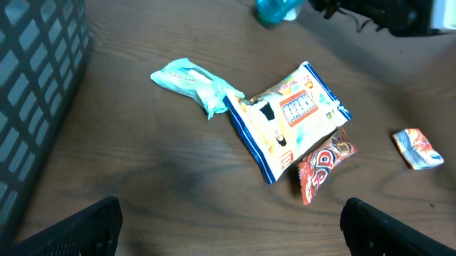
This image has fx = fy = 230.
how much do we shift the wrist sideways to center the fingers on the teal packet at (182, 77) left by 2.7 inches
8 inches forward along the gripper axis — would that still leave it short of the teal packet at (182, 77)? yes
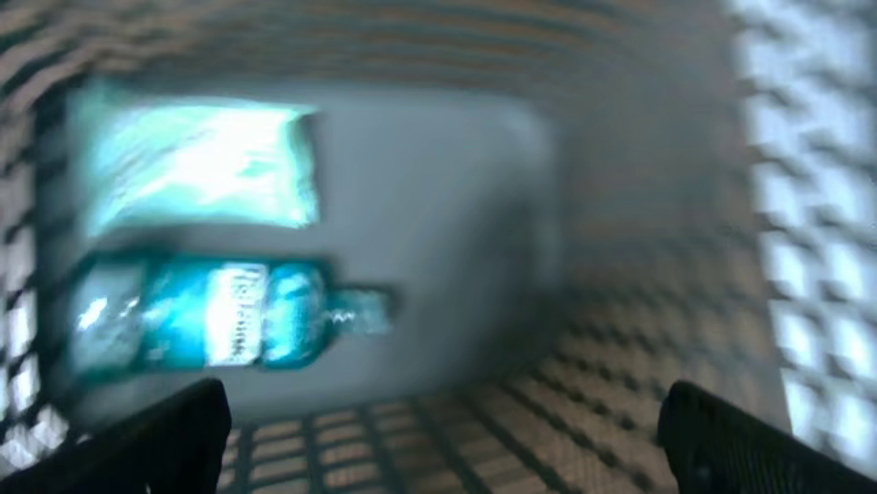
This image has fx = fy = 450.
how much do we shift the wrist sideways to center the fingers on the teal packet at (184, 159) left by 6.5 inches
20 inches forward along the gripper axis — would that still leave it short of the teal packet at (184, 159)? no
